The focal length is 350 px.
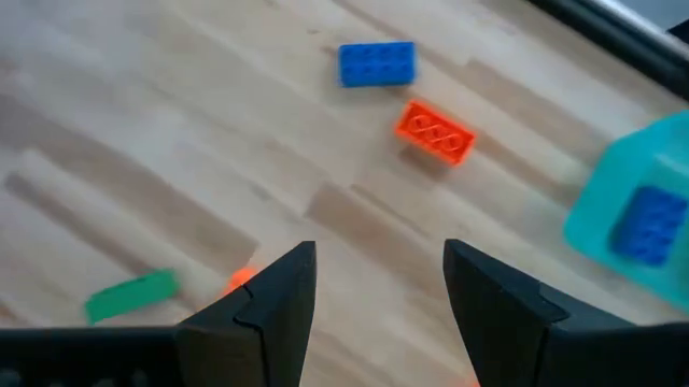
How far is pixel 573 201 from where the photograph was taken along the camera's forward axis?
1.049 ft

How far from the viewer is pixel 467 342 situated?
0.089 m

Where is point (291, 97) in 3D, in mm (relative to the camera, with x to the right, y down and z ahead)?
(-55, -91, 323)

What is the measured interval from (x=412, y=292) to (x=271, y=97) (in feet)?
0.730

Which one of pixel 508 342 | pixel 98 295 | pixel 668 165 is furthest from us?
pixel 668 165

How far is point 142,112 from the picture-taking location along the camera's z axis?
323 millimetres

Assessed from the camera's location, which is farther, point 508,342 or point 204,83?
point 204,83

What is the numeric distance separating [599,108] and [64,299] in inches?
20.79

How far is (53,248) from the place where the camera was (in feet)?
1.056

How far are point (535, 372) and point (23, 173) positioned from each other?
432 millimetres

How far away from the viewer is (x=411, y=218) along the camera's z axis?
0.321 metres

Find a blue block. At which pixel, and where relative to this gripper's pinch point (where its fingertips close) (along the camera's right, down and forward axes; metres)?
(376, 62), offset (0.011, -0.134, 0.194)

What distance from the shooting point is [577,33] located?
1.058 ft

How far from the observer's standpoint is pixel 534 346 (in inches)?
2.41

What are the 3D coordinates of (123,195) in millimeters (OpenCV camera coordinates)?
(-212, 0, 322)

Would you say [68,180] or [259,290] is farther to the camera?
[68,180]

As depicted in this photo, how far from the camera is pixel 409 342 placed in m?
0.319
